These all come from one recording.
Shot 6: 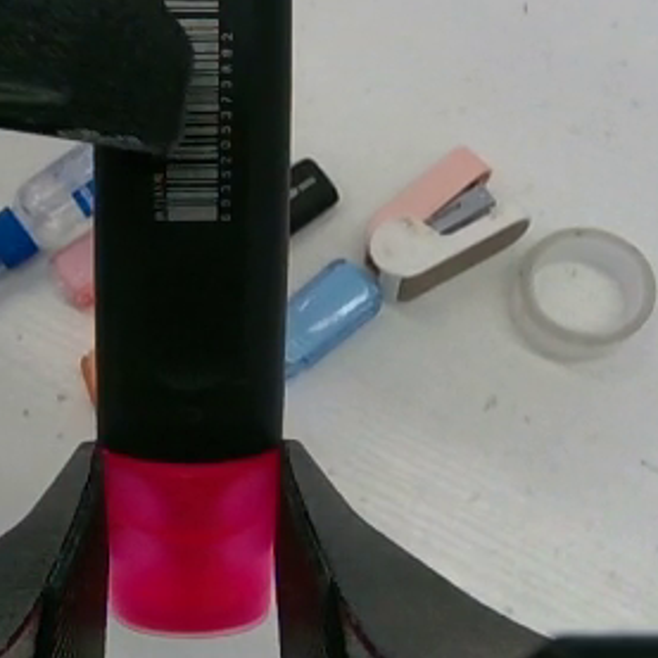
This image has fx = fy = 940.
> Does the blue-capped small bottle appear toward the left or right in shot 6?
Left.
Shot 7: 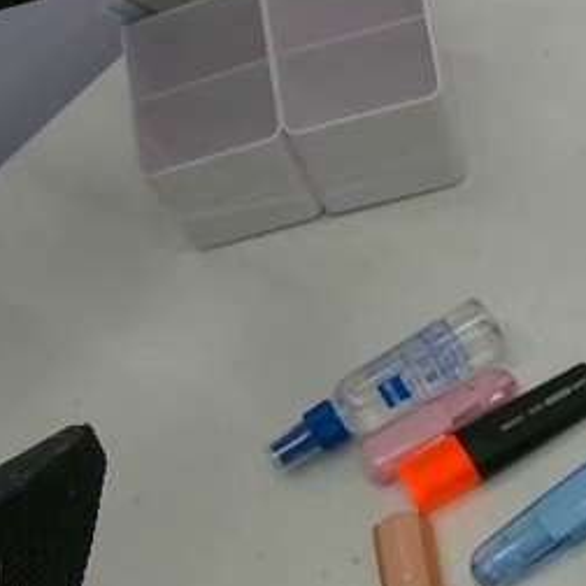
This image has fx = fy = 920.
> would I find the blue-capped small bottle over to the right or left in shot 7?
Right.
